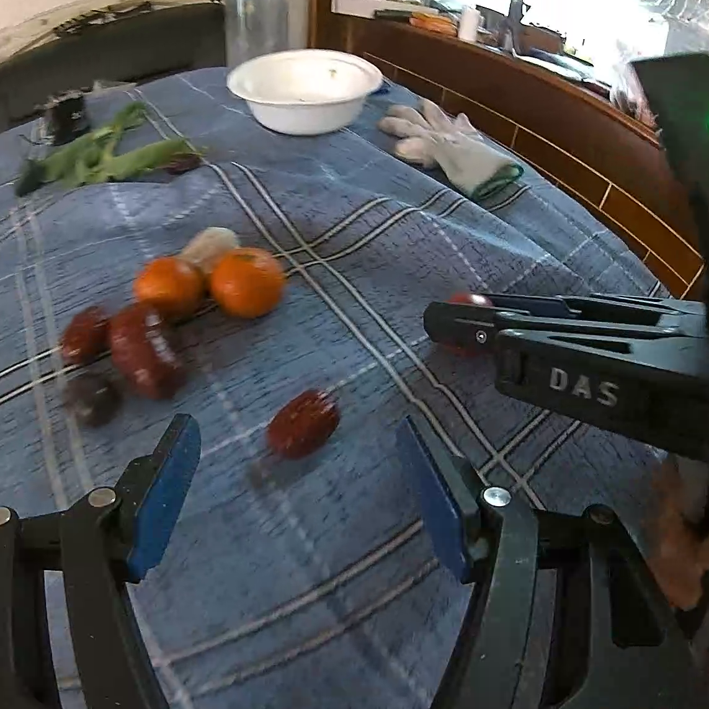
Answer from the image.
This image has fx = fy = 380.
The blue checked worktop at (364,226) appears at a camera distance of 0.219 m.
In reality, the wrinkled red date at (303,422) is 0.021 m wide.
The range from the camera to the wrinkled red date at (303,422) is 0.136 m.
The estimate for the length of the wrinkled red date at (303,422) is 0.031 m.
